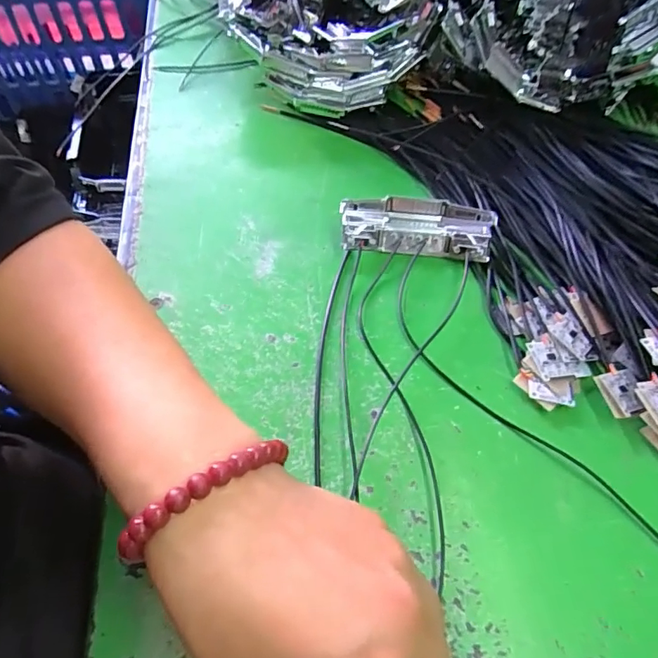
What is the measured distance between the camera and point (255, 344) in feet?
0.995

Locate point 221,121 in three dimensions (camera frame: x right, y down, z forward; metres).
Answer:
(-0.090, -0.174, 0.427)

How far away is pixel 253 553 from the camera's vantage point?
158 millimetres

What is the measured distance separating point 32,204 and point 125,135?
663 mm

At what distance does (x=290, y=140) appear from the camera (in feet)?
1.365

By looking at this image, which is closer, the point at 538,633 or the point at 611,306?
the point at 538,633

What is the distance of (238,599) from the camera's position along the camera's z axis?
15.4cm

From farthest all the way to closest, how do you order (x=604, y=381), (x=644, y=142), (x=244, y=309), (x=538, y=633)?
1. (x=644, y=142)
2. (x=244, y=309)
3. (x=604, y=381)
4. (x=538, y=633)

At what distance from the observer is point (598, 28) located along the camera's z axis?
0.375 m

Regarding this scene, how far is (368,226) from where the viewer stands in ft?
1.109

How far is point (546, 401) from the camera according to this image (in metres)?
0.280

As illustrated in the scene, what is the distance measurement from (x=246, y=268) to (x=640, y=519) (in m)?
0.264

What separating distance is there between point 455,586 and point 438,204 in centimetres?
23.1

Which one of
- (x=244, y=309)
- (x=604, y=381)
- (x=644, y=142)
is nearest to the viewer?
(x=604, y=381)

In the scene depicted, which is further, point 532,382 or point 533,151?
point 533,151

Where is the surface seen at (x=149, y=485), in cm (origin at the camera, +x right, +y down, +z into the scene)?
(-5.9, 5.2, 16.8)

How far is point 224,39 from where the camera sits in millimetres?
478

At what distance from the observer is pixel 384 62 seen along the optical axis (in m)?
0.407

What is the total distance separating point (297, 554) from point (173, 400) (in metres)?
0.073

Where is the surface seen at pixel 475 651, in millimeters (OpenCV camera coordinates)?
(63, 138, 219)

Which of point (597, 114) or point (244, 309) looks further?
point (597, 114)

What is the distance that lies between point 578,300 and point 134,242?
0.292m

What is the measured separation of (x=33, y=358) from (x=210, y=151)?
10.31 inches
